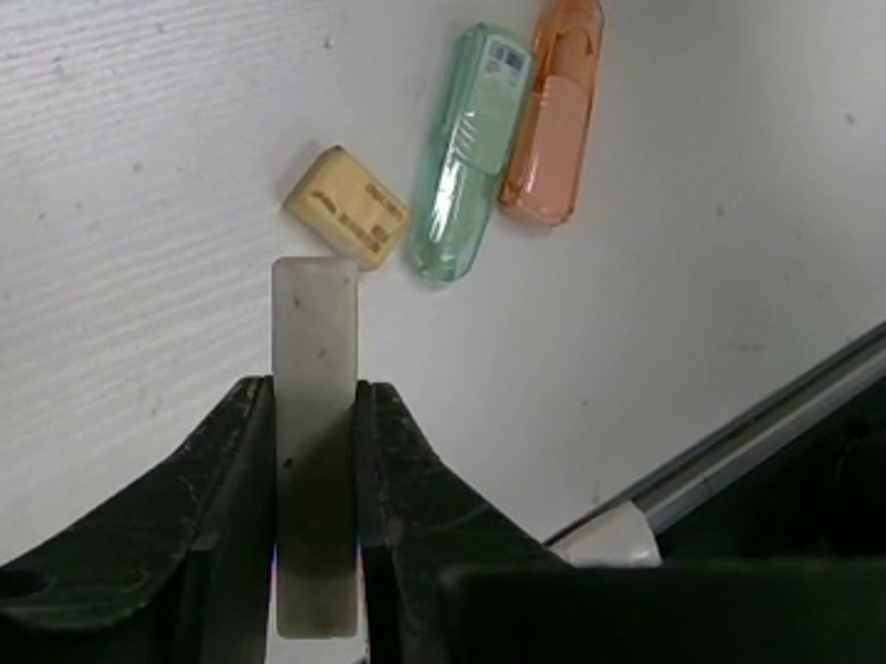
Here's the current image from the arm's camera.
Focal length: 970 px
Can I get the width of the yellow block at pixel (339, 196)? Give it in metres. Answer in a sentence.
The yellow block at pixel (339, 196) measures 0.024m across.
distance from camera to the orange capsule at pixel (554, 132)? Give it in metres. Answer in a sentence.
Looking through the camera, the orange capsule at pixel (554, 132) is about 0.318m away.
Please estimate the real-world length of the yellow block at pixel (339, 196), taking its longest visible dimension. Give it in metres. Answer in a sentence.
The longest side of the yellow block at pixel (339, 196) is approximately 0.035m.
Estimate the distance between the camera and the yellow block at pixel (339, 196). Give it in metres. Answer in a sentence.
From the viewpoint of this photo, the yellow block at pixel (339, 196) is 0.282m away.
